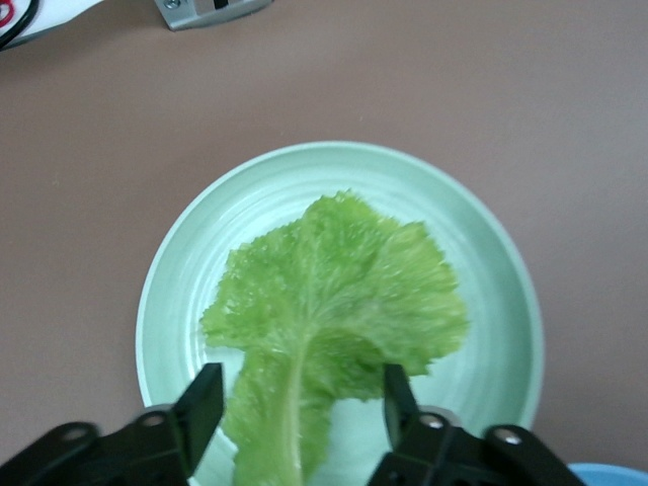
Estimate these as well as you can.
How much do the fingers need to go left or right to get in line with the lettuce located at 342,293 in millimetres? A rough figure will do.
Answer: 18mm to the right
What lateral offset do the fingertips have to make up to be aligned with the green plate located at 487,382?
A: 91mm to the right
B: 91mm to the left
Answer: A
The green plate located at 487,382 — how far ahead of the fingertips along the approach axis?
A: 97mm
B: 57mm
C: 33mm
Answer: C
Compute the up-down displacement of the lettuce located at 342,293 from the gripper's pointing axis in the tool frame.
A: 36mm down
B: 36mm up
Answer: B
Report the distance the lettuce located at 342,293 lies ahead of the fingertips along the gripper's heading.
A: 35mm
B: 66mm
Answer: A
